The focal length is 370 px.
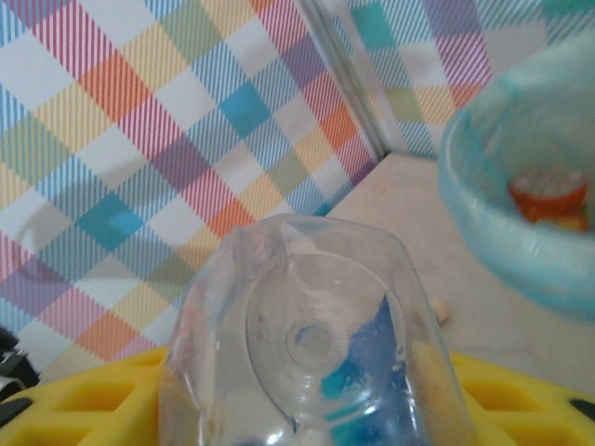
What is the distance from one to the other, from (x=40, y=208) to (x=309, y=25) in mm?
636

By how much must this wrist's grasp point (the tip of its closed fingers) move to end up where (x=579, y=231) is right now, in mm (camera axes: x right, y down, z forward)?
(265, -28, 244)

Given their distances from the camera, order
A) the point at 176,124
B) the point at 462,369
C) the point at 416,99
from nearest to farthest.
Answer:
1. the point at 462,369
2. the point at 176,124
3. the point at 416,99

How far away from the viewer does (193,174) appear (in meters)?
0.74

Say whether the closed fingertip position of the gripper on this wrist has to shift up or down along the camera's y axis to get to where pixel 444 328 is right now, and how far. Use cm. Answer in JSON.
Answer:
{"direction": "down", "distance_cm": 11.3}

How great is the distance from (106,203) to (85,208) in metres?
0.04

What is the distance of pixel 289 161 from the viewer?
84.8 centimetres

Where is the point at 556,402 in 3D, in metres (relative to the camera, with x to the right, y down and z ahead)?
(0.045, 0.030, 0.061)

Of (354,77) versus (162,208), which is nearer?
(162,208)

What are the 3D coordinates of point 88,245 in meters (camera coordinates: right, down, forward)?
(-0.384, 0.040, 0.682)

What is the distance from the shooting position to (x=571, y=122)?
0.34 meters

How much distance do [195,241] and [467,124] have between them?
60.1 centimetres

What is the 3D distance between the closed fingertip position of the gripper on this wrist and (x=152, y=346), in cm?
81.3

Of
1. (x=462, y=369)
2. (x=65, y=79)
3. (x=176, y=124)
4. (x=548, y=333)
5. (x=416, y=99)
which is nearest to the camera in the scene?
(x=462, y=369)

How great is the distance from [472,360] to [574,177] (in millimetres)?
360

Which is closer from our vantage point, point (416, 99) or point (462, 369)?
point (462, 369)

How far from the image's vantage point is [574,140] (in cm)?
34.8

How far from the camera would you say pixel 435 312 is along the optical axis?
1.719 ft

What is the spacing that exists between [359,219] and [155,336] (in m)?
0.52

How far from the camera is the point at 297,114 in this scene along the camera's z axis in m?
0.83

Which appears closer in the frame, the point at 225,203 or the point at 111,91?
the point at 111,91

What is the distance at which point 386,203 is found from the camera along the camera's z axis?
2.559ft

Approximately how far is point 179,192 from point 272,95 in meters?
0.29

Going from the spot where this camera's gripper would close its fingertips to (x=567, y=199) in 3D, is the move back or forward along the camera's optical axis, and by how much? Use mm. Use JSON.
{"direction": "forward", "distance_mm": 235}

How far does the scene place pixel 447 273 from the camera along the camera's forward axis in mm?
579

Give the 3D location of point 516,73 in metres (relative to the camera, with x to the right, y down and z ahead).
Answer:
(0.207, -0.140, 0.336)

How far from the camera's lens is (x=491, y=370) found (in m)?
0.07
